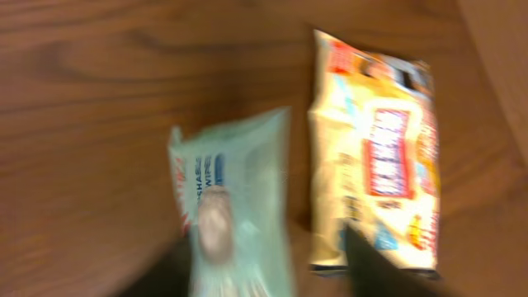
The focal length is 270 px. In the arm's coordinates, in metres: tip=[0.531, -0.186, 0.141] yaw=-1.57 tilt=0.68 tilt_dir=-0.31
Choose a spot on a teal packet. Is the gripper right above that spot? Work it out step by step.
Teal packet: at (228, 163)
Where the gripper would land: (222, 220)
Offset right in the picture ≈ 0.003 m
Offset up in the picture ≈ 0.050 m
Picture right, in the arm's axes = (cos(yaw), sin(yaw)) = (cos(-1.57), sin(-1.57)) = (0.001, -1.000)
Picture up, in the arm's axes = (-sin(yaw), cos(yaw)) = (1.000, 0.001)
Move = offset right × picture right + offset up × picture up = 0.003 × (0.001, -1.000) + 0.050 × (1.000, 0.001) = (0.050, -0.003) m
Target = tip + move = (0.531, -0.186) + (0.050, -0.003) = (0.581, -0.189) m
Distance to move = √(0.050² + (-0.003)²) = 0.050 m
Lined up (within 0.02 m)? 0.050 ≥ 0.02, so no
